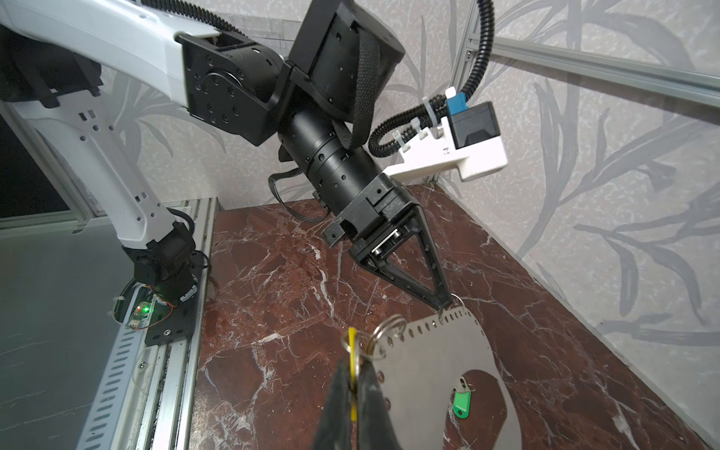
Depth estimate for pixel (426, 153), please.
(A) 7.8 in
(B) 4.0 in
A

How distant is pixel (522, 371) from pixel (426, 153)?
(A) 4.3 in
(B) 10.8 in
(C) 17.1 in
(D) 6.8 in
C

depth of pixel (160, 32)
(A) 2.1 in
(B) 1.1 in
(C) 7.5 in
(D) 4.0 in
C

Estimate the distance between the camera and pixel (361, 423).
(A) 4.9 in
(B) 1.3 in
(C) 2.6 in
C

what depth is pixel (116, 431) at
(A) 7.5 in
(B) 13.4 in
B

Does pixel (522, 371) fall at a range of less than 9 in from the camera?
(A) No
(B) Yes
A

In this picture, how far from the camera is pixel (380, 430)?
(A) 4.3 in
(B) 2.5 in
B

Can you tell how far pixel (225, 241) is from the camera?
(A) 11.6 in
(B) 24.4 in
B

